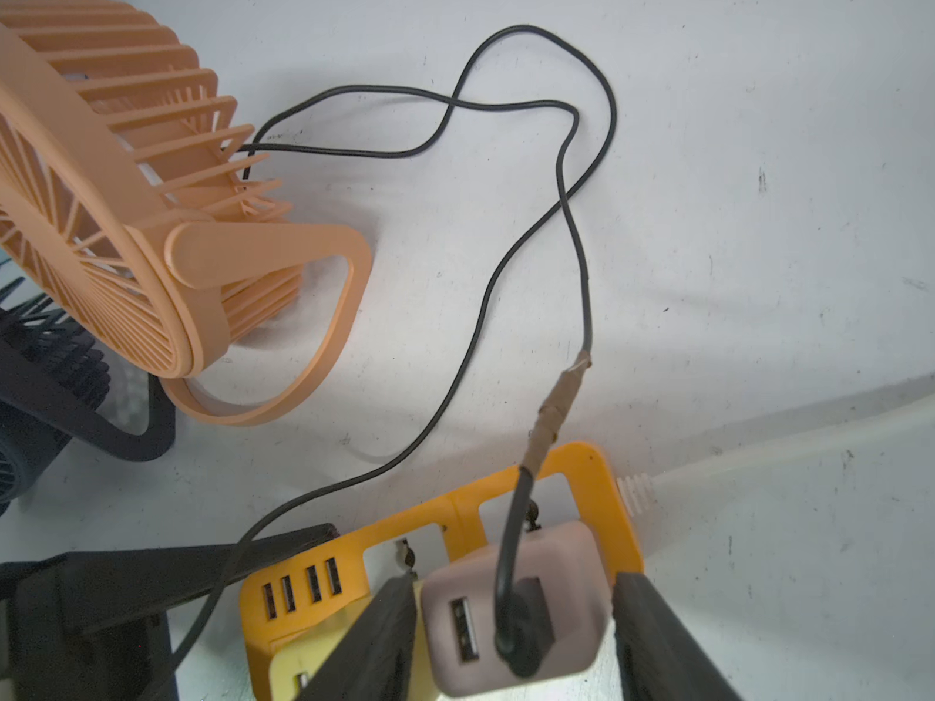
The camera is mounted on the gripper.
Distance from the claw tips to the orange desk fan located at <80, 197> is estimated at 15.7 centimetres.
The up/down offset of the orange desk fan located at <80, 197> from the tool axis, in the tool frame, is 7.7 centimetres up.
